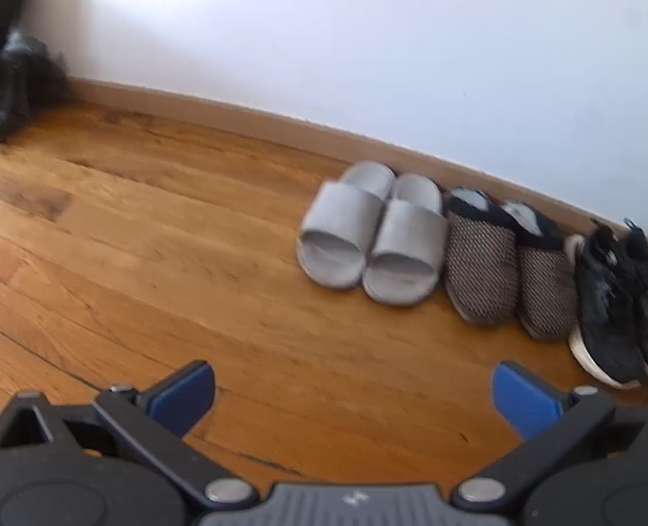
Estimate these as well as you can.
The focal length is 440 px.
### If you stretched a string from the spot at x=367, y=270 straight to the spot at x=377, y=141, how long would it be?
I get 24.5 centimetres.

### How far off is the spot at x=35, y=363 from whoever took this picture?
Maybe 44.5 centimetres.

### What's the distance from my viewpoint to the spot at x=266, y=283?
The depth is 55.6 centimetres.

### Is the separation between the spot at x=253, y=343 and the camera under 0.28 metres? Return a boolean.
False

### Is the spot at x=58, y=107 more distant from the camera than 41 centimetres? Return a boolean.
True

